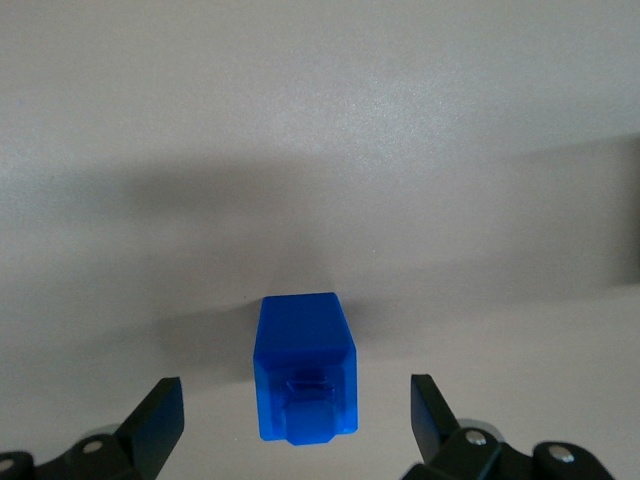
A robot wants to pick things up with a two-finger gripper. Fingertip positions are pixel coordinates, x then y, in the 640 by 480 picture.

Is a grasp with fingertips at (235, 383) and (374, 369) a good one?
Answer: Yes

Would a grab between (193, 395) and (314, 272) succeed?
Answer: No

